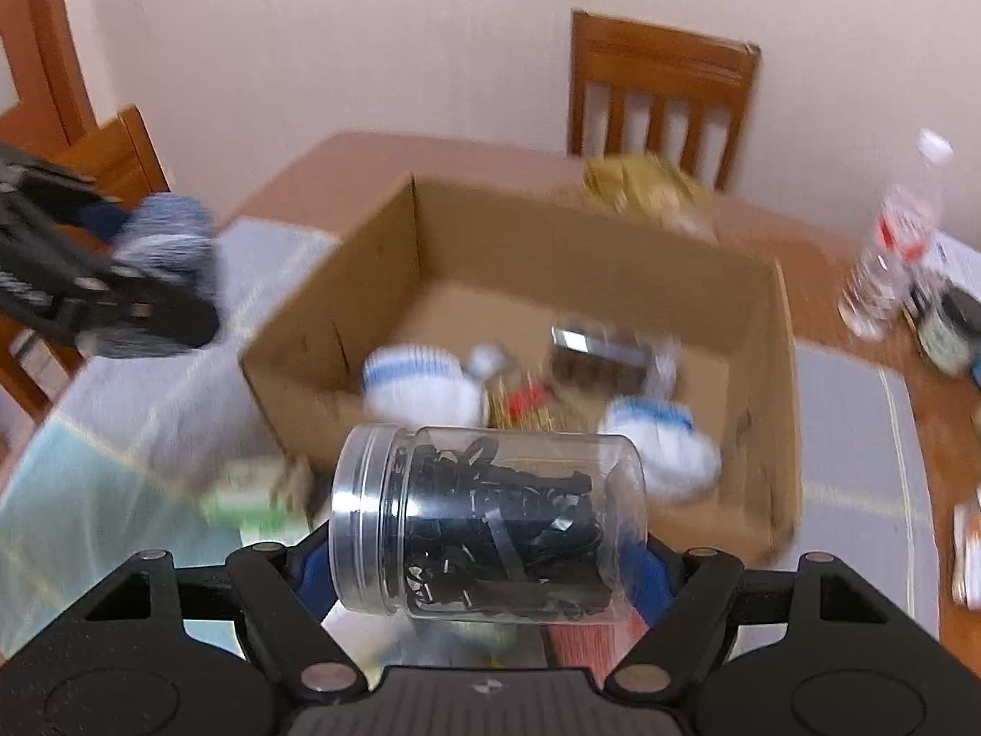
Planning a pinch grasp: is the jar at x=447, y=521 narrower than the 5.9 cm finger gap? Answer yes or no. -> yes
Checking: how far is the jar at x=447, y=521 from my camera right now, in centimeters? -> That's 10.9 cm.
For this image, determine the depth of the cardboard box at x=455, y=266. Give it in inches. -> Maybe 17.4 in.
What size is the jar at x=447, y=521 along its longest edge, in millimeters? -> It's 69 mm long.
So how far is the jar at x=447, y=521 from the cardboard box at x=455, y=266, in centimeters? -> About 36.1 cm.
